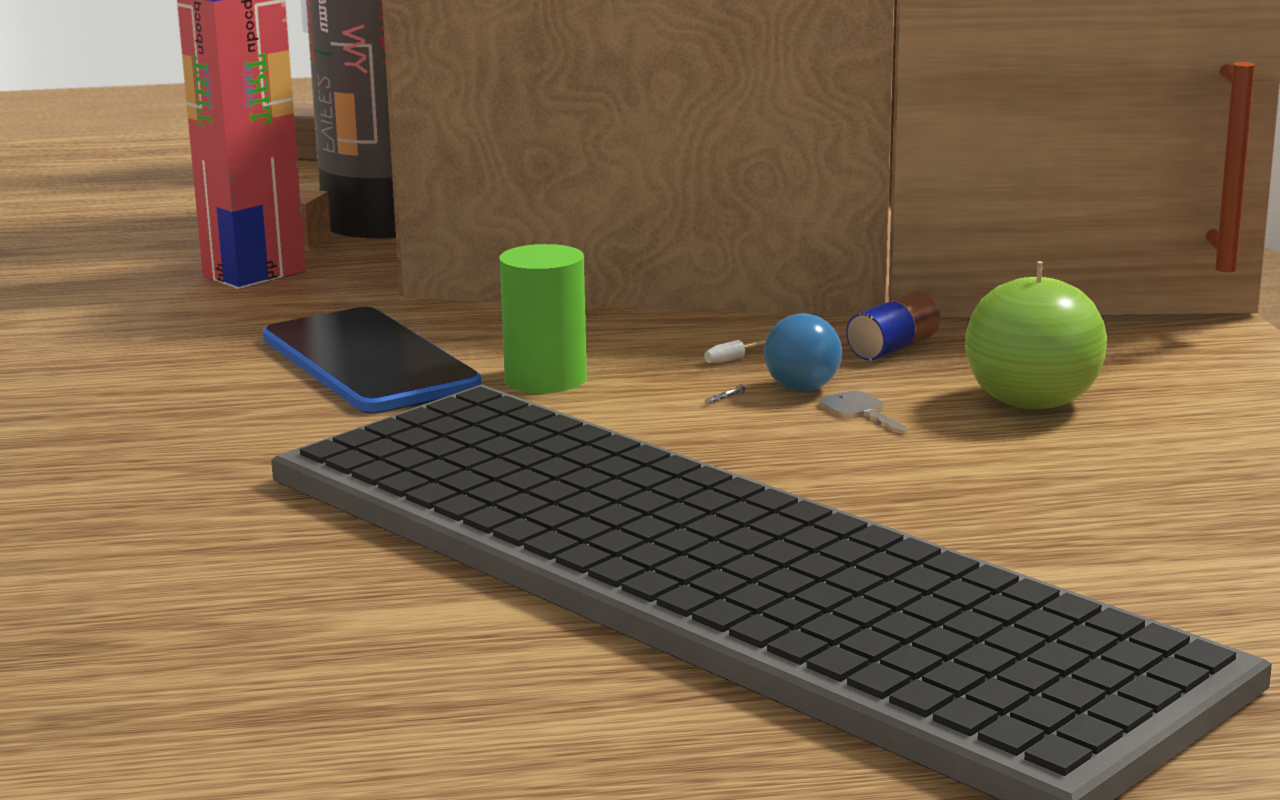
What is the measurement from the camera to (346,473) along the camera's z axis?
0.936m

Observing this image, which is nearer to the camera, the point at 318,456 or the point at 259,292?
the point at 318,456

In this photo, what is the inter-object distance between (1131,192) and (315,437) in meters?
0.464

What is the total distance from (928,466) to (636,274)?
0.279 meters

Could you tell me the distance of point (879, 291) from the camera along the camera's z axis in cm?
117.0

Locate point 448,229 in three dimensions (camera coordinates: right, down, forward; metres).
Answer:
(-0.111, -0.098, 1.201)

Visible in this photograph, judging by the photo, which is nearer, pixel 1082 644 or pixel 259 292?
pixel 1082 644

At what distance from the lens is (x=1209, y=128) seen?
1.126m

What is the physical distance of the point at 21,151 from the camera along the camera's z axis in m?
1.572

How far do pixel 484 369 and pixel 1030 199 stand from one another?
12.32 inches

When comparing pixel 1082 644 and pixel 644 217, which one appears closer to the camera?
pixel 1082 644

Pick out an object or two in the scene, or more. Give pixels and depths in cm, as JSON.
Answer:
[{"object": "bolt", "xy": [726, 394], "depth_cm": 105.6}, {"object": "plug", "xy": [731, 351], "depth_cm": 110.5}]

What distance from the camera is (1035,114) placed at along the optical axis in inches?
44.21

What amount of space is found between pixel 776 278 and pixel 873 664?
0.454 meters

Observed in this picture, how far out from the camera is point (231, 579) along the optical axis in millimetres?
869

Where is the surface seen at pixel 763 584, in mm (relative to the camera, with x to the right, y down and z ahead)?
(49, 73, 819)

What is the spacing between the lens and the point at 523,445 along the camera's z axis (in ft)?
3.145

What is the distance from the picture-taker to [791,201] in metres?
1.160
